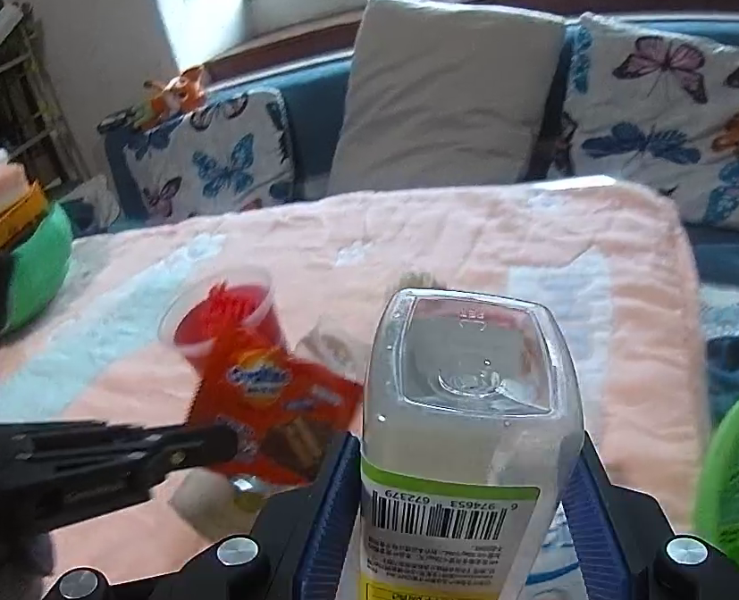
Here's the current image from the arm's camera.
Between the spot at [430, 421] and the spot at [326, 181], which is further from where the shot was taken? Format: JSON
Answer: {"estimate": "spot at [326, 181]"}
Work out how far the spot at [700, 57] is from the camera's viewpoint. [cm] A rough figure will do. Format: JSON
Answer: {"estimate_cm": 95}
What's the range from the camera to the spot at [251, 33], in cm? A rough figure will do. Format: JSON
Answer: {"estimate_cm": 202}
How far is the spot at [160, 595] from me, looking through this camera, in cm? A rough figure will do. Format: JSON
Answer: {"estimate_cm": 7}
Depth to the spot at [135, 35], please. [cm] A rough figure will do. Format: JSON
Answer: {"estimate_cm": 159}
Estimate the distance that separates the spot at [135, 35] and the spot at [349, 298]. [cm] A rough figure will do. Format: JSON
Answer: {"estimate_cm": 159}
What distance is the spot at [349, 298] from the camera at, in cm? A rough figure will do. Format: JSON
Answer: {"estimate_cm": 53}
